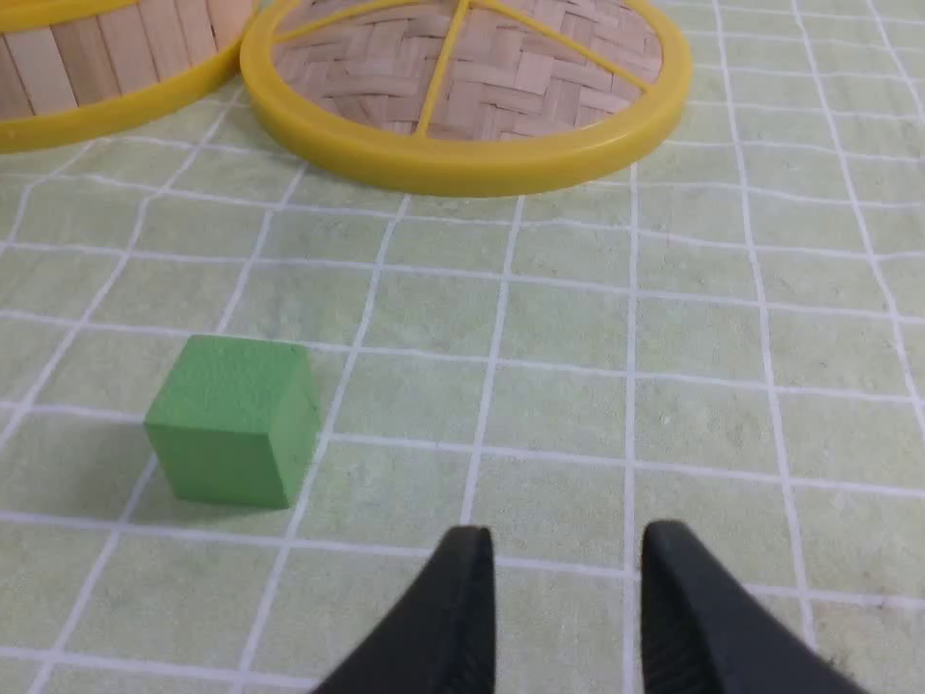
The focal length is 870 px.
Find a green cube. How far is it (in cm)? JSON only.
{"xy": [233, 418], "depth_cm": 23.2}
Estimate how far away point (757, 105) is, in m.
0.43
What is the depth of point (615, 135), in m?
0.38
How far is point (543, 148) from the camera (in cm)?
36.9
